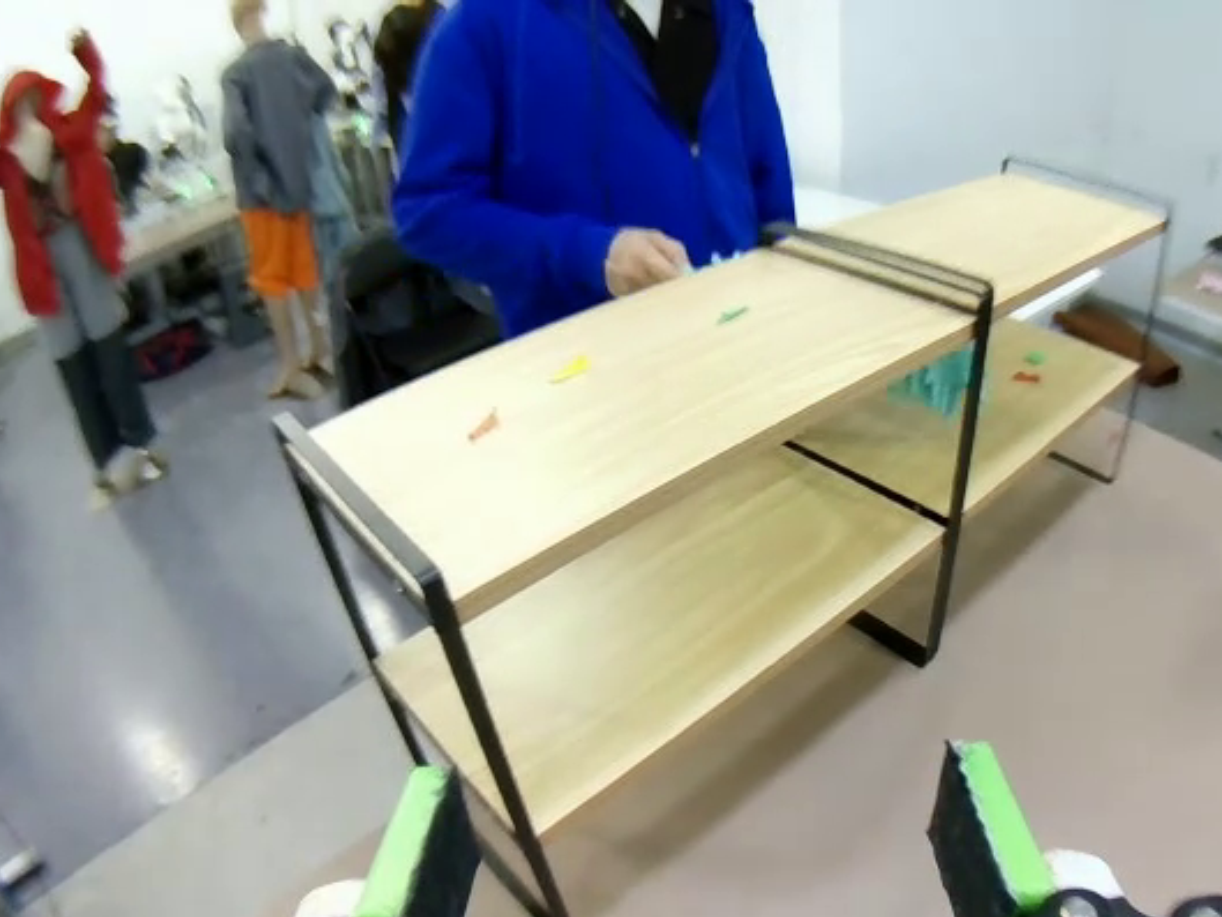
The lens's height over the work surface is 56 cm.
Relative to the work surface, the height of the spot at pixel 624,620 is 16 cm.
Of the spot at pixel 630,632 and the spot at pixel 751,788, the spot at pixel 630,632 is higher.
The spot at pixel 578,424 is 34 cm above the work surface.
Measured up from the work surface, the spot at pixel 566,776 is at 16 cm.
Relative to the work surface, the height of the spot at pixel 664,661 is 16 cm.
